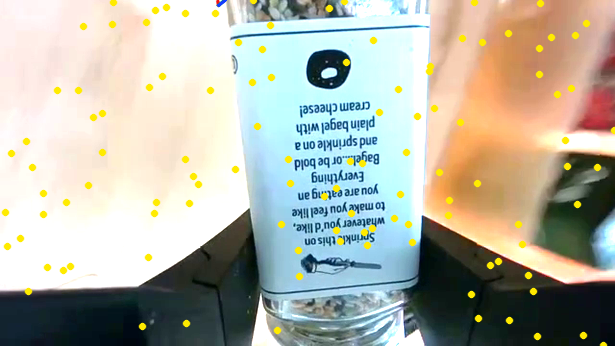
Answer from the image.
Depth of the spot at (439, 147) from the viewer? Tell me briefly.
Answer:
About 19.8 centimetres.
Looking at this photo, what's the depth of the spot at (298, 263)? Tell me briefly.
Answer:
About 7.4 centimetres from the camera.
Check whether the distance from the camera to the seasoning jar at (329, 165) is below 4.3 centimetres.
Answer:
nope
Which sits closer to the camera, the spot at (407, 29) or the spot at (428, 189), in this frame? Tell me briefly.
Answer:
Should be the spot at (407, 29).
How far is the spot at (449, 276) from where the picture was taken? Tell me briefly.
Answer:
The depth is 7.0 centimetres.
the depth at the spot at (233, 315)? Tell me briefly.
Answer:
Approximately 6.8 centimetres.
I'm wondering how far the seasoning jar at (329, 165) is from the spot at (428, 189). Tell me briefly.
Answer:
About 15.2 centimetres.
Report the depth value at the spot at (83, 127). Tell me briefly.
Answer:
12.1 centimetres from the camera.
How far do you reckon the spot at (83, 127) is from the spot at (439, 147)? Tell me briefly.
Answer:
Roughly 18.8 centimetres in a straight line.
